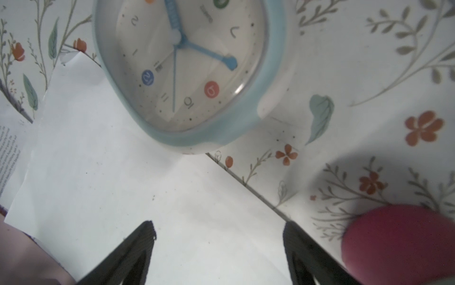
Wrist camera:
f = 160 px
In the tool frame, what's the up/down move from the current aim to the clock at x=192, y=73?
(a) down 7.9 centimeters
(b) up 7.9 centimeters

(b) up 7.9 centimeters

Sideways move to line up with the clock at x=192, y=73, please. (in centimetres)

Left 1.2 centimeters

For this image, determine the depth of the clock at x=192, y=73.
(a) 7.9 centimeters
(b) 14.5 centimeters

(a) 7.9 centimeters

